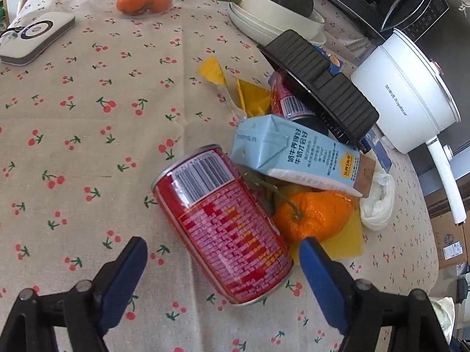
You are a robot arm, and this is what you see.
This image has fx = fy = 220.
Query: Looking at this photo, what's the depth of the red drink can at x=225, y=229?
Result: 4.2 inches.
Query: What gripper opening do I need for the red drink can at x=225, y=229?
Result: 1.8 inches.
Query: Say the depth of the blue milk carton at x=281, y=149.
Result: 5.2 inches.
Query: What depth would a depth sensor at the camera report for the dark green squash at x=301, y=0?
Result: 9.2 inches.
